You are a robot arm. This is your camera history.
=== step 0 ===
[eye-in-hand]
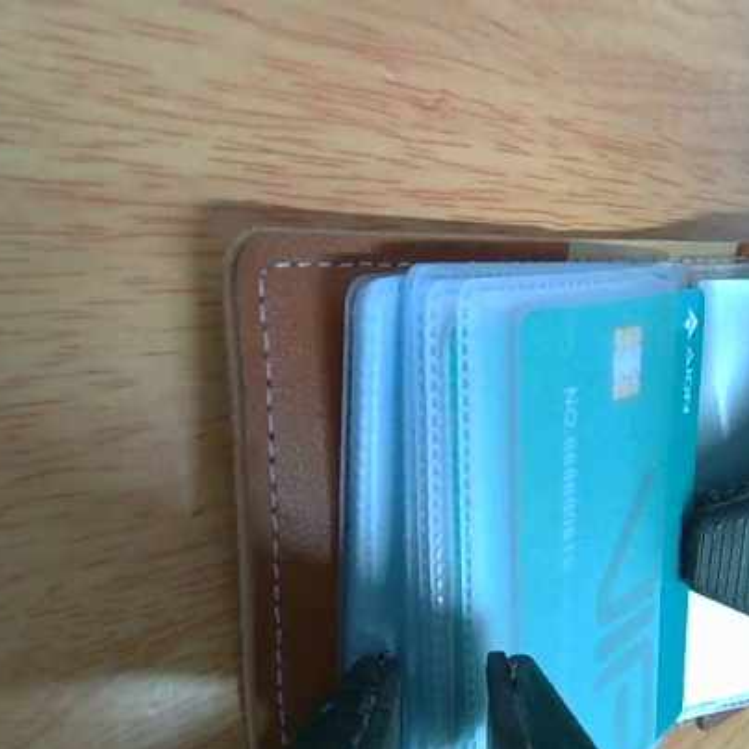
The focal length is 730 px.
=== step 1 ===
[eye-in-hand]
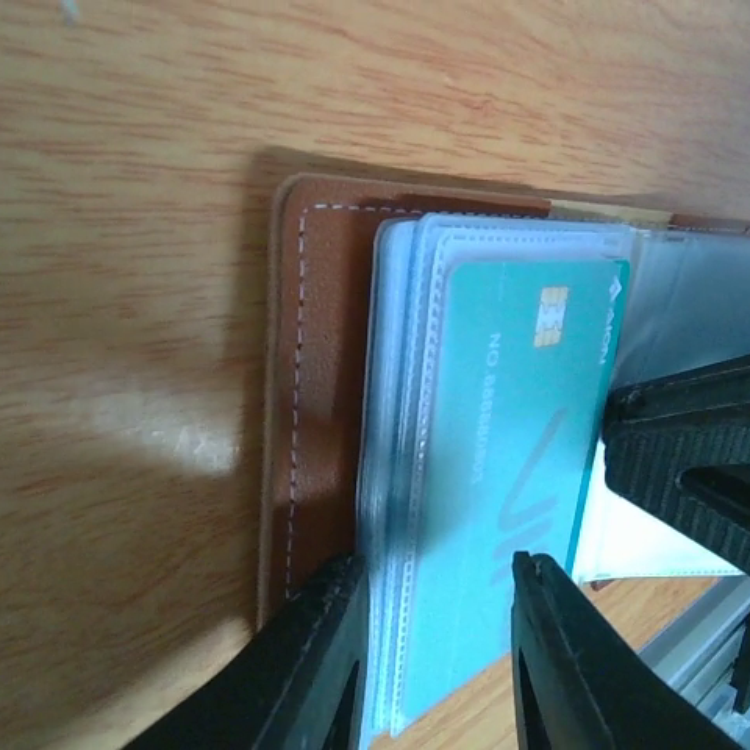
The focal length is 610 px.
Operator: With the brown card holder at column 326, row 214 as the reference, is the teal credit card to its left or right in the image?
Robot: right
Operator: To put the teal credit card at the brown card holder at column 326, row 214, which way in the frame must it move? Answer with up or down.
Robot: up
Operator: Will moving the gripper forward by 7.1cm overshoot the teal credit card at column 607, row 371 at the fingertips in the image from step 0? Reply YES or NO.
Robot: YES
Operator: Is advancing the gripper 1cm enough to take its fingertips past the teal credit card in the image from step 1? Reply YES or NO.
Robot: NO
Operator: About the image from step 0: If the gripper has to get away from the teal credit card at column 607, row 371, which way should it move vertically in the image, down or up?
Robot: down
